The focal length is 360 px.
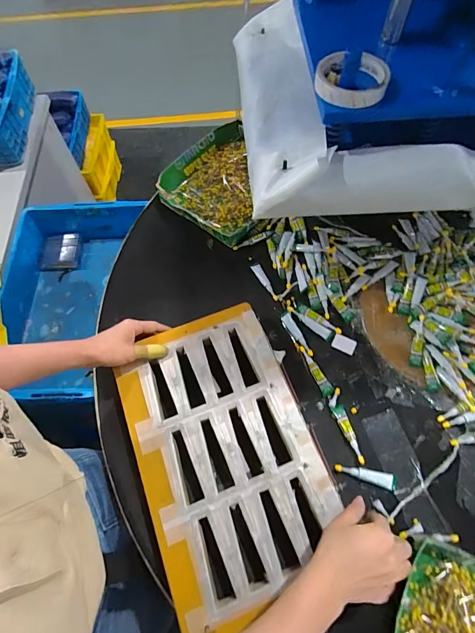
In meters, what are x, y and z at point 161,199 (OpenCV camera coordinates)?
(-0.150, -0.232, 0.713)

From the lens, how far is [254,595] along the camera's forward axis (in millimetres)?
419

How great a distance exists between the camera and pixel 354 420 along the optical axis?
21.14 inches

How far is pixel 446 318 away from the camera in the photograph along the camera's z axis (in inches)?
23.24

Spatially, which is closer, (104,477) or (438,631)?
(438,631)

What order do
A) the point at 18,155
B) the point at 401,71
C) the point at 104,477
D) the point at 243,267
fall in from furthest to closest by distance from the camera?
the point at 18,155 > the point at 243,267 > the point at 104,477 > the point at 401,71

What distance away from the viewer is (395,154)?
0.502 m

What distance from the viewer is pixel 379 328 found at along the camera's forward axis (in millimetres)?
604

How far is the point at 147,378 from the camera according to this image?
1.735 feet

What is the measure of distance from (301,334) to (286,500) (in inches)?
9.80

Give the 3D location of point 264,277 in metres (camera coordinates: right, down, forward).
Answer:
(0.048, -0.069, 0.642)

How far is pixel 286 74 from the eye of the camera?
0.587 meters

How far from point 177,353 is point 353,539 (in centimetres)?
32.5

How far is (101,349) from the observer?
1.618 ft

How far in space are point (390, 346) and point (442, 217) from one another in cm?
30.1

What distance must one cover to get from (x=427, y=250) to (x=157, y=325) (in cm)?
49.3

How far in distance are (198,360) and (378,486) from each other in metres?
0.305

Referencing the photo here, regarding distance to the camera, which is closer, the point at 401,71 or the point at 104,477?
the point at 401,71

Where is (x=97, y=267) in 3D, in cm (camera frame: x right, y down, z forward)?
(-39.1, -13.7, 101.0)

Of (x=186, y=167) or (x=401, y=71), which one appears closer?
(x=401, y=71)

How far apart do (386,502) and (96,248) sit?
3.092 ft

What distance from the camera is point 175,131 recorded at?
2.169 m

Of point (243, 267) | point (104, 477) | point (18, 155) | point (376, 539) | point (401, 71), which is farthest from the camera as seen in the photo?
point (18, 155)
